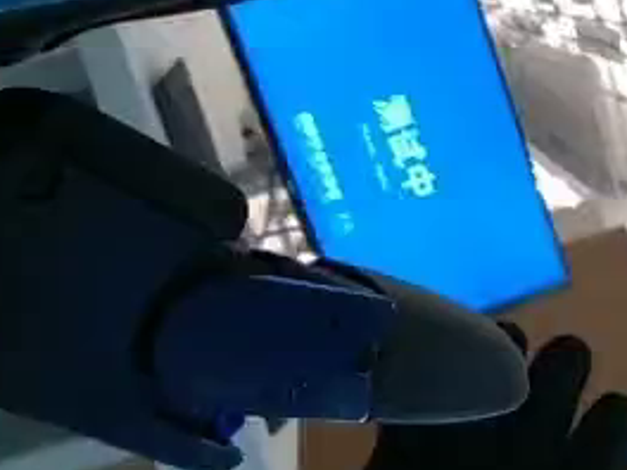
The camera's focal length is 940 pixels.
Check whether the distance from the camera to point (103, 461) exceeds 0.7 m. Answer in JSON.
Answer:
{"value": true}
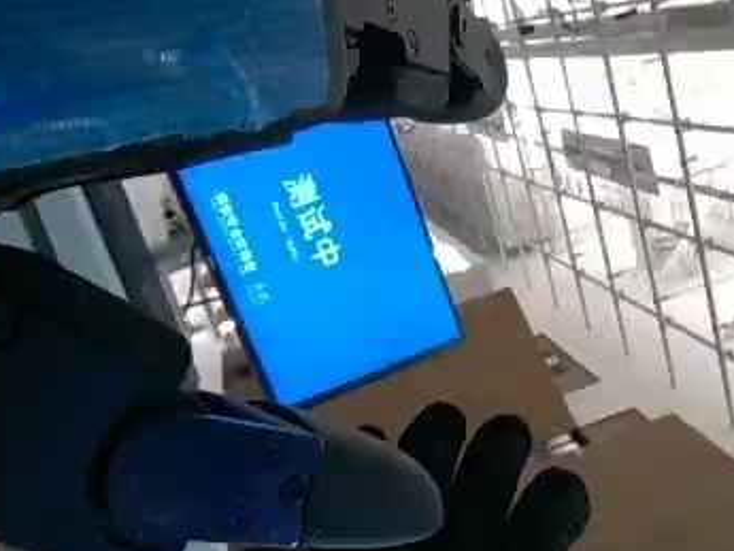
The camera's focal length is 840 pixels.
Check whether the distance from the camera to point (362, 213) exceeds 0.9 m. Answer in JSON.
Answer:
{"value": true}
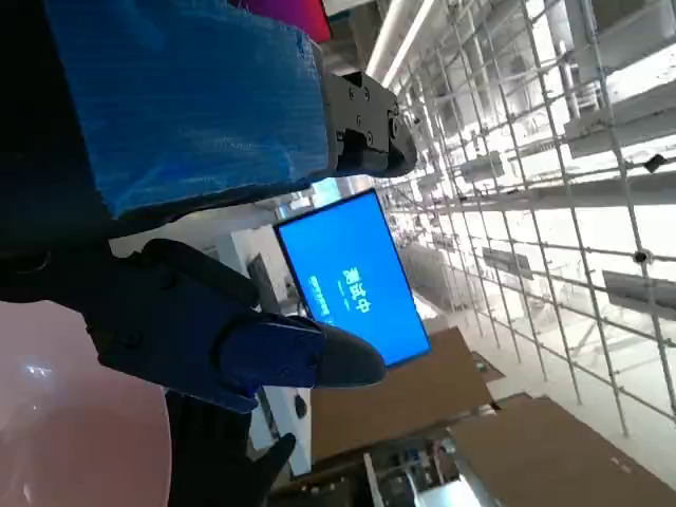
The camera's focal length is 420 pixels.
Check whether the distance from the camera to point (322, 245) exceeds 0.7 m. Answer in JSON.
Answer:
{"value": true}
